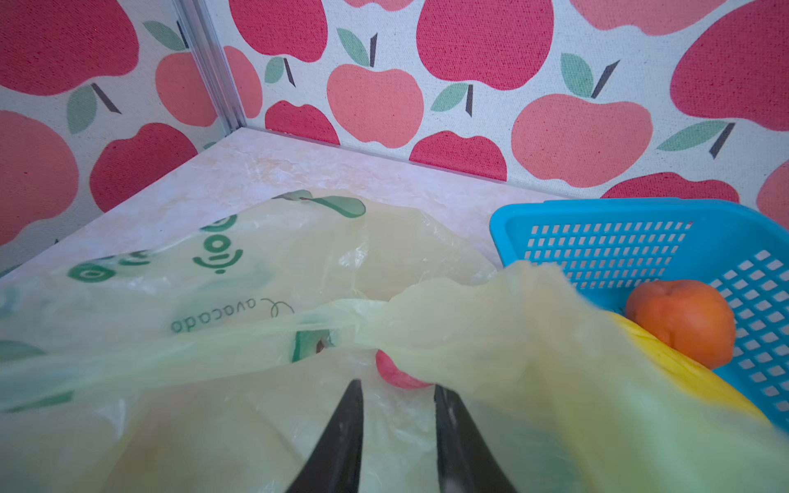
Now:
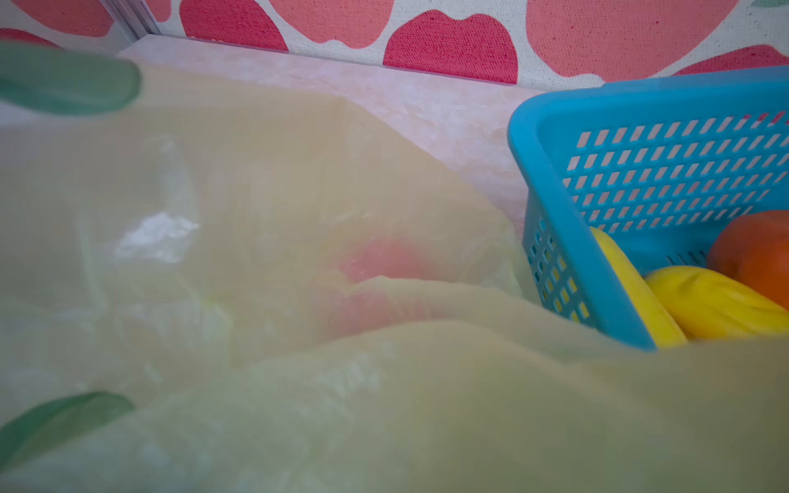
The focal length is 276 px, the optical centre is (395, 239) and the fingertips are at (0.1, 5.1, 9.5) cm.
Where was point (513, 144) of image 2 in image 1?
[491, 231]
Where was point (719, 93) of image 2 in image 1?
[619, 210]
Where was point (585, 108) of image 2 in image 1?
[534, 213]
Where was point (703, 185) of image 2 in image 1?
[618, 262]
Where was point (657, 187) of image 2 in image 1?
[587, 261]
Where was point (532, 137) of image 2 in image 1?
[502, 228]
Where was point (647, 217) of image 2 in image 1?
[586, 280]
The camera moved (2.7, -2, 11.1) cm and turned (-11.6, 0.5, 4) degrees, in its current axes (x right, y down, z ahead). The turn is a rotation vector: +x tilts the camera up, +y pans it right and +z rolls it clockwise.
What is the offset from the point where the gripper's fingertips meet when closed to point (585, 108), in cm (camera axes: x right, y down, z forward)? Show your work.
Same point in image 1: (534, 213)
Lens distortion: small
Without the rotation = (534, 213) rotated by (11.6, -0.5, -4) degrees = (533, 145)
Parallax in x = 533 - 585 = -52 px
Pixels from centre = 533 - 395 = 138 px
Depth = (focal length * move right - pixels from centre * move ahead) / parallax = (276 * 2.7 - 138 * 11.1) / (-52) = (745.2 - 1531.8) / (-52) = -786.6 / (-52) = 15.1 cm
Right of the camera ≈ 10.4 cm
Down from the camera ≈ -6.7 cm
From the fingertips = (right, down, depth) - fingertips = (10.4, -6.7, 15.1) - (0.1, 5.1, 9.5) = (10.3, -11.8, 5.6) cm
If I closed now, would that point be between the fingertips? no
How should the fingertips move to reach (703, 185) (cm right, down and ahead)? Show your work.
Same point in image 1: (618, 262)
Lens distortion: small
Without the rotation = (618, 262) rotated by (11.6, -0.5, -4) degrees = (615, 190)
Parallax in x = 615 - 703 = -88 px
Pixels from centre = 615 - 395 = 220 px
Depth = (focal length * move right - pixels from centre * move ahead) / parallax = (276 * 2.7 - 220 * 11.1) / (-88) = (745.2 - 2442) / (-88) = -1696.8 / (-88) = 19.3 cm
Right of the camera ≈ 21.6 cm
Down from the camera ≈ -3.5 cm
From the fingertips = (right, down, depth) - fingertips = (21.6, -3.5, 19.3) - (0.1, 5.1, 9.5) = (21.5, -8.6, 9.8) cm
If I closed now, would that point be between the fingertips? no
